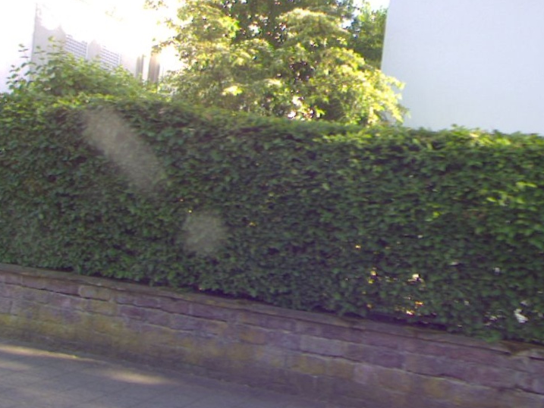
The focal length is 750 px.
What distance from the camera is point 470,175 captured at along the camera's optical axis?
559 cm

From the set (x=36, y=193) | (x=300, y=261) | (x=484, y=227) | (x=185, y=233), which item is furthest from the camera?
(x=36, y=193)

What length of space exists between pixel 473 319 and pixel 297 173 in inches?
70.0

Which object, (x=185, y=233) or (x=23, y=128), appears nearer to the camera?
(x=185, y=233)

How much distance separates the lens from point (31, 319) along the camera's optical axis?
713cm

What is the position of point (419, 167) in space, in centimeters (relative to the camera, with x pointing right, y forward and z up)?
(115, 582, 26)

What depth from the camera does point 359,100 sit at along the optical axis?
10.2 meters

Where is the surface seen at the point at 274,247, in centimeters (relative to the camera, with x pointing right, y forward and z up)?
(3, 610, -35)

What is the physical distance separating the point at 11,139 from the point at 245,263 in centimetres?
265

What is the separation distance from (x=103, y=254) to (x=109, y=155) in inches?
34.9

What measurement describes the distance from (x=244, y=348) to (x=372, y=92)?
4.13 m

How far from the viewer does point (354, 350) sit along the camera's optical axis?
5.87 metres

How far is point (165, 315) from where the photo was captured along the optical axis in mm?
6595

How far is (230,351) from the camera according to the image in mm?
6278

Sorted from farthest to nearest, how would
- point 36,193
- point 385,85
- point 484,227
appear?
point 385,85
point 36,193
point 484,227

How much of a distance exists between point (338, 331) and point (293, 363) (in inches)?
18.6

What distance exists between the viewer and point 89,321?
22.6ft

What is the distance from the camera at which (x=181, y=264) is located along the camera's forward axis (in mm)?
6533

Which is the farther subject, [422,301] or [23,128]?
[23,128]

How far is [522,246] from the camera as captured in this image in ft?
17.6

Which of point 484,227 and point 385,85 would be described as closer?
point 484,227

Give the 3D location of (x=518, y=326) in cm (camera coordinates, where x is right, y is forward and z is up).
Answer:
(185, 553, -89)

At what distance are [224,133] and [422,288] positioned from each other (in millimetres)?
2085
